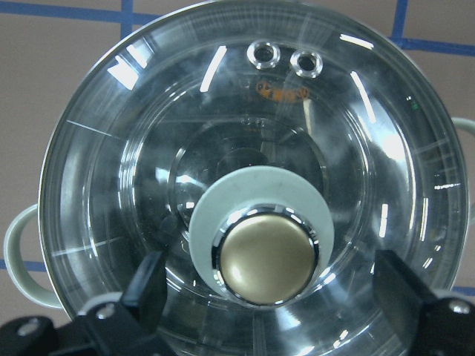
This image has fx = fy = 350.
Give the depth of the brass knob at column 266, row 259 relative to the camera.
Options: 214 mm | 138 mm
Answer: 138 mm
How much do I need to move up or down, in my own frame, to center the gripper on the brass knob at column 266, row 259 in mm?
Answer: Up 10 mm.
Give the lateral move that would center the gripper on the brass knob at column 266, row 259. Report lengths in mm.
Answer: Left 2 mm.
